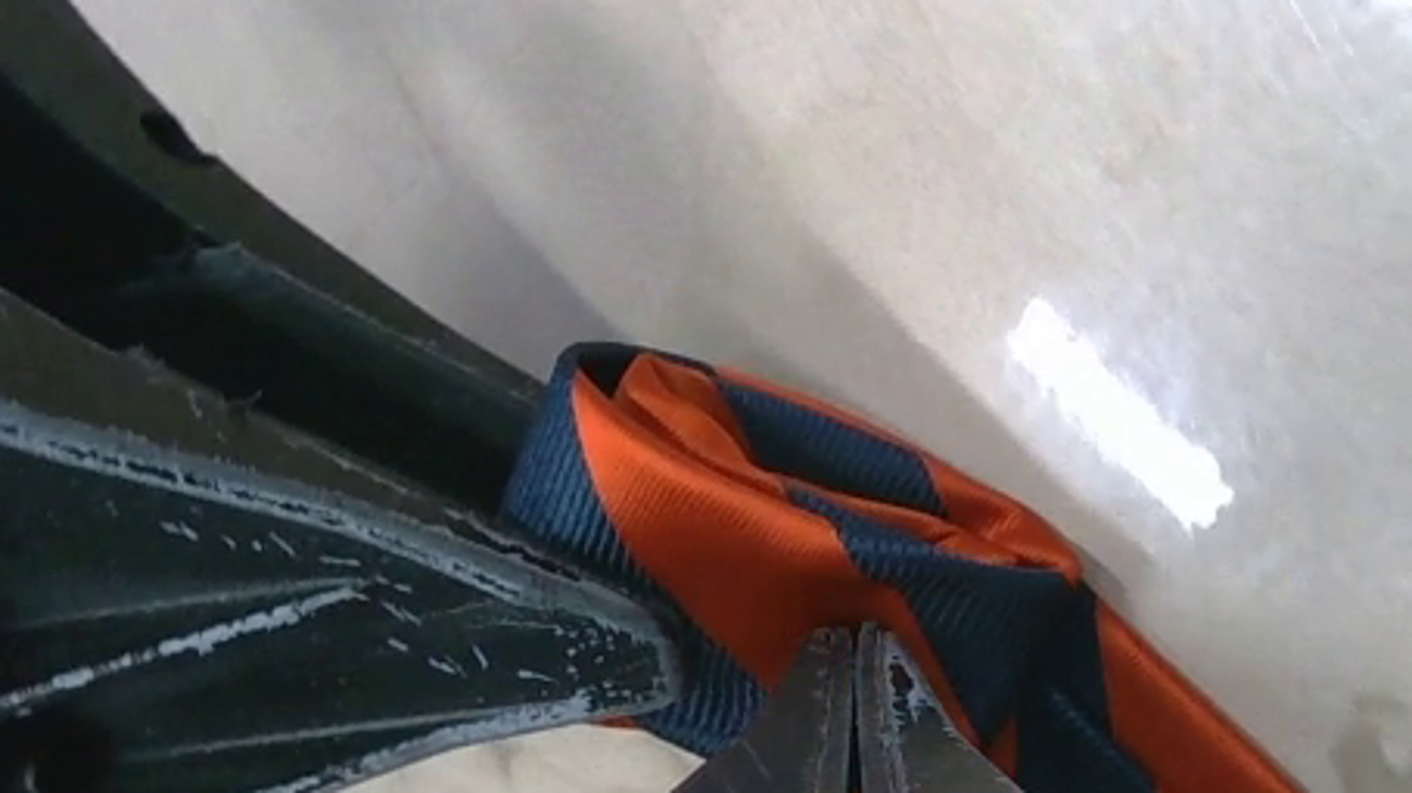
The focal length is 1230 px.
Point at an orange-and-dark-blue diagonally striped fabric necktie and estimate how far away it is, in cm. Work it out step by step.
Position in the image: (723, 492)
Opposite edges: (507, 492), (1251, 740)
Size in pixels = √((1251 - 507)² + (740 - 492)²) = 784 px
True size ≈ 9.1 cm
Distance = focal length × true size / size in pixels = 1230 × 9.1 / 784 = 14.3 cm
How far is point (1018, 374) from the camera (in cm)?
15.7
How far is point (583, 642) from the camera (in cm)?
13.7
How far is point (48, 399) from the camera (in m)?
0.111
